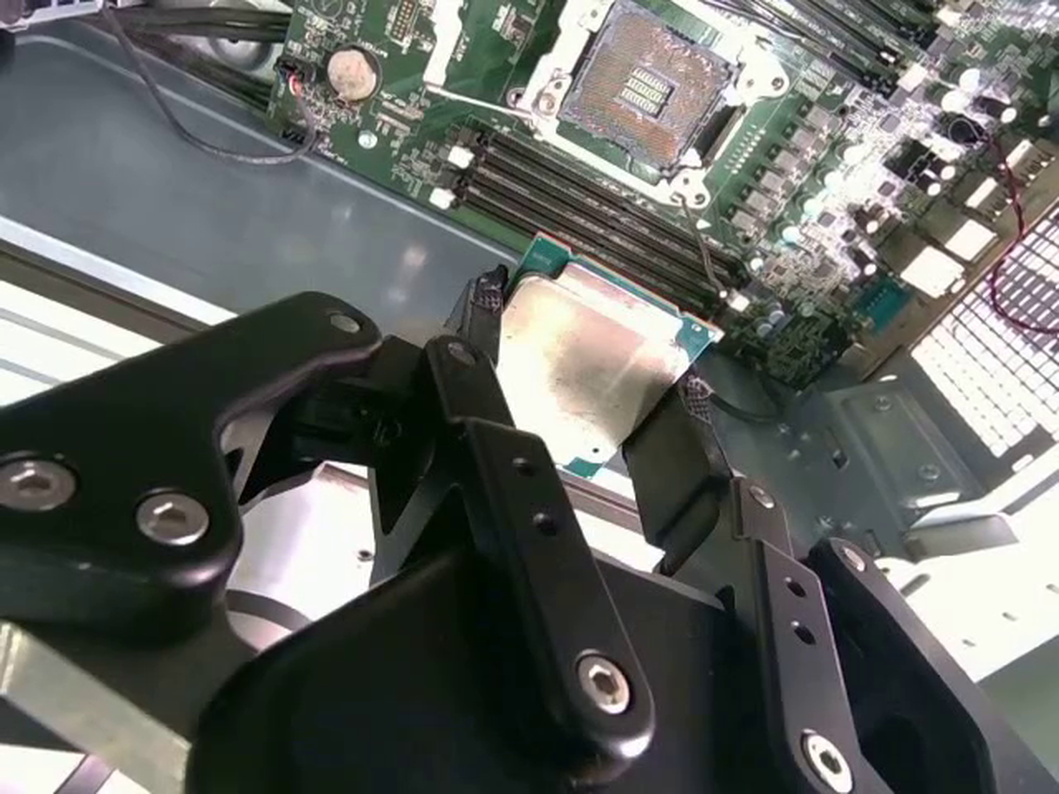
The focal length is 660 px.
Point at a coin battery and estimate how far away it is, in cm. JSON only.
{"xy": [349, 70], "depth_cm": 27.0}
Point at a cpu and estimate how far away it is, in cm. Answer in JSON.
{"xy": [579, 399], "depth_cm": 15.6}
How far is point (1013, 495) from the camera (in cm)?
23.1
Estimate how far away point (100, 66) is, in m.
0.261
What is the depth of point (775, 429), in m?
0.315
